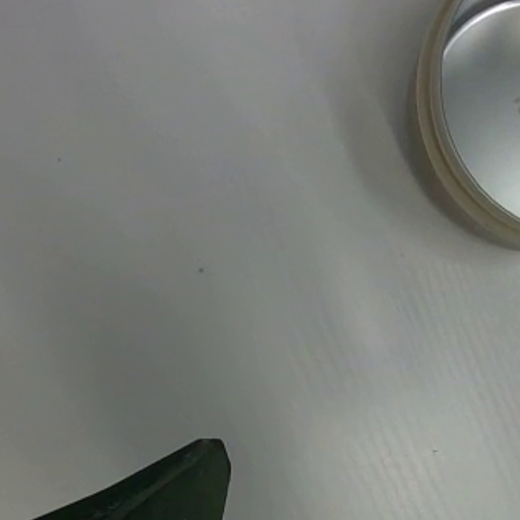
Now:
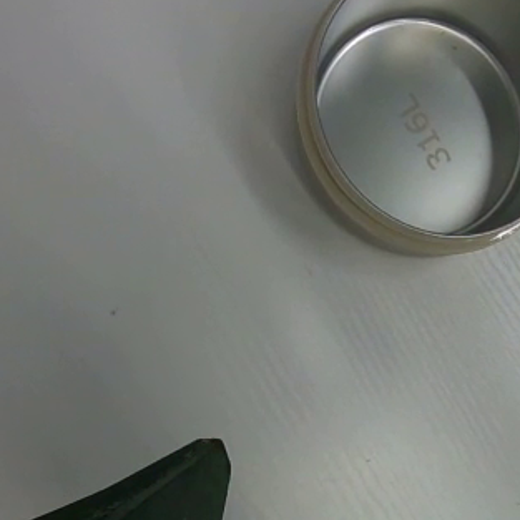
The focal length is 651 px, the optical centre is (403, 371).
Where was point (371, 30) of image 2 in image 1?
[502, 6]
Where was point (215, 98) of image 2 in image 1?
[330, 62]
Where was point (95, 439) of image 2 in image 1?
[169, 393]
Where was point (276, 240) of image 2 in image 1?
[373, 214]
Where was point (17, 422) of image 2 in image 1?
[96, 367]
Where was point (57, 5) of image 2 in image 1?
out of view
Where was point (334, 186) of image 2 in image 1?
[445, 167]
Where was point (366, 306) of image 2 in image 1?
[454, 293]
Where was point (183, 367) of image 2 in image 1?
[264, 333]
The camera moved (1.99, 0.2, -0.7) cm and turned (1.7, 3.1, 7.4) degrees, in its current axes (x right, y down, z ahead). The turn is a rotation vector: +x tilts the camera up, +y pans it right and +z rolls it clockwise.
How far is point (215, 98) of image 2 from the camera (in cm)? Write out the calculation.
Same point in image 1: (330, 62)
Lens distortion: small
With the camera's turn undone = (330, 62) rotated by (-1.7, -3.1, -7.4) degrees = (257, 97)
Disparity in x = 257 - 215 = 42 px
Pixels from centre = 257 - 403 = -146 px
Depth = (focal length * move right - pixels from centre * move ahead) / disparity = (651 * 1.99 - (-146) * (-0.7)) / 42 = (1295.49 - 102.2) / 42 = 1193.29 / 42 = 28.4 cm
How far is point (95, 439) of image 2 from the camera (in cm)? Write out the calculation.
Same point in image 1: (169, 393)
Lens distortion: small
With the camera's turn undone = (169, 393) rotated by (-1.7, -3.1, -7.4) degrees = (134, 446)
Disparity in x = 134 - 95 = 39 px
Pixels from centre = 134 - 403 = -269 px
Depth = (focal length * move right - pixels from centre * move ahead) / disparity = (651 * 1.99 - (-269) * (-0.7)) / 39 = (1295.49 - 188.3) / 39 = 1107.19 / 39 = 28.4 cm
